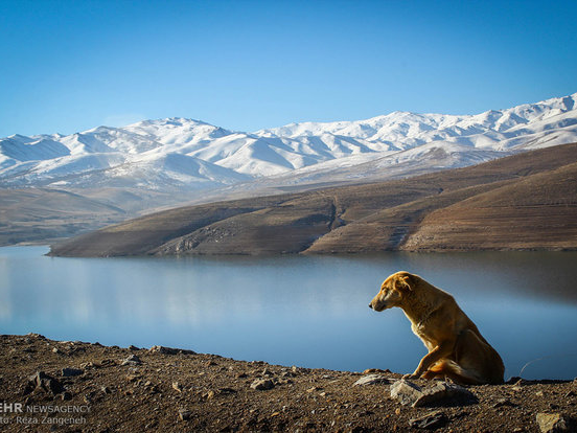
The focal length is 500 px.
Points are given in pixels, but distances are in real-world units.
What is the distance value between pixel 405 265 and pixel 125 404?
40097 millimetres

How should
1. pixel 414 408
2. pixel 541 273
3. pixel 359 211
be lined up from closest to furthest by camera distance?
1. pixel 414 408
2. pixel 541 273
3. pixel 359 211

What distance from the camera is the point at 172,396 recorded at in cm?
556

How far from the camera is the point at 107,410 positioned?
17.8 feet

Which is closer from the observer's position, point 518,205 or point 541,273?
point 541,273

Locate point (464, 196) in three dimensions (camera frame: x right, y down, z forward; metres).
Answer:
(22.93, -2.65, 64.95)

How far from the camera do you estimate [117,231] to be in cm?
7726

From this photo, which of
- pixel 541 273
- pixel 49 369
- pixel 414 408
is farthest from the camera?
pixel 541 273

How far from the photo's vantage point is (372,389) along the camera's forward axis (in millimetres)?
5156

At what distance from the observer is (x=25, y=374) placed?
20.8ft

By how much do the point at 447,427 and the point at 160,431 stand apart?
2710 mm

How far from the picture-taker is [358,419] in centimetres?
448

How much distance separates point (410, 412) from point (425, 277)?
3297 centimetres

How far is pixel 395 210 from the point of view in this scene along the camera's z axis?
6487 centimetres

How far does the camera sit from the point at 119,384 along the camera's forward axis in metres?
6.02

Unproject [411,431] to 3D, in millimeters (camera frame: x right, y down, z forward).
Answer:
(1036, 1811, 4215)

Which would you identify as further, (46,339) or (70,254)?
(70,254)

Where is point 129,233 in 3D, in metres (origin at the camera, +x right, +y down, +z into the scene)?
(-23.65, 2.56, 75.02)

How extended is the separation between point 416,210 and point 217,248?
25.7 meters

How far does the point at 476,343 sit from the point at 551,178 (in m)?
61.3

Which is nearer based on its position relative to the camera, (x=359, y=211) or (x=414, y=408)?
(x=414, y=408)

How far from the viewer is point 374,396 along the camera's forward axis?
16.0 feet

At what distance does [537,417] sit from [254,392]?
9.36 ft
